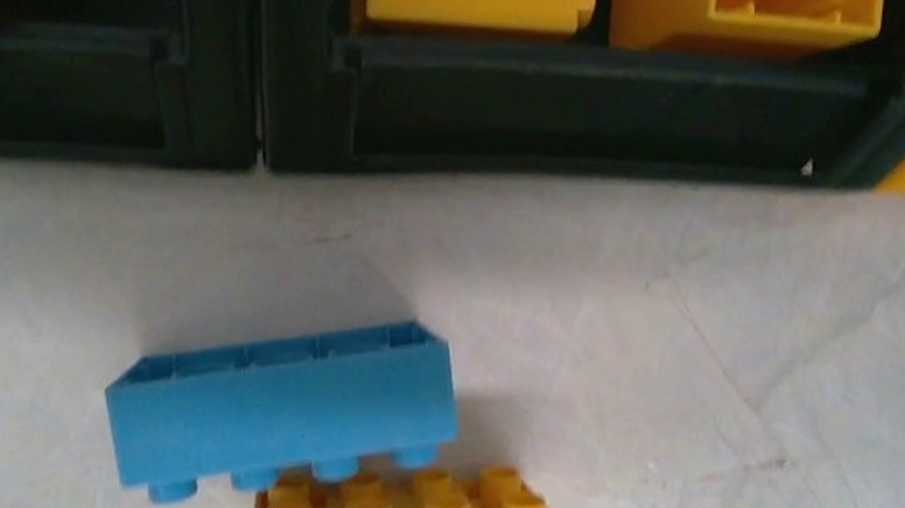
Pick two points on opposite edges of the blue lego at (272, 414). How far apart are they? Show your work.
Physical size: about 6.3 cm
Endpoints: (112, 435), (453, 391)
Apparent size = sqrt((453 - 112)^2 + (435 - 391)^2) = 344 px
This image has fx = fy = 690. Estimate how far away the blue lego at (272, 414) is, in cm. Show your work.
Depth = focal length * physical size / apparent size = 690 * 6.3 / 344 = 12.6 cm
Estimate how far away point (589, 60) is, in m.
0.110
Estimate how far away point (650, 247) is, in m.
0.164
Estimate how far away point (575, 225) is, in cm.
16.1
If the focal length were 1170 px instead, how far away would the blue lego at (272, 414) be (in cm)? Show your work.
Depth = focal length * physical size / apparent size = 1170 * 6.3 / 344 = 21.4 cm
